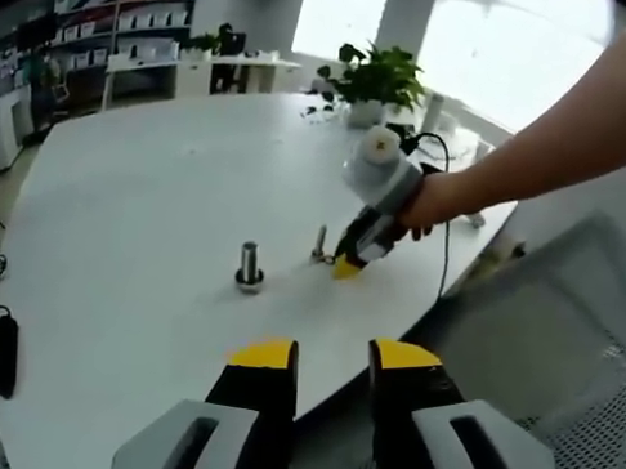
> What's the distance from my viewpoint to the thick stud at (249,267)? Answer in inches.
12.3 in from the camera.
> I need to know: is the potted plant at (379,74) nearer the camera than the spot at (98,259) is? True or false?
False.
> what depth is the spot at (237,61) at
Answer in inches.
Approximately 108.4 in.
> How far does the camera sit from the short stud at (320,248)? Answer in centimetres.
It's roughly 39.5 cm from the lens.
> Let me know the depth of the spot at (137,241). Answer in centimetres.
Its depth is about 35.3 cm.
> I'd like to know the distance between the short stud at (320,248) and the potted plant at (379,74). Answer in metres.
Just about 0.811 m.
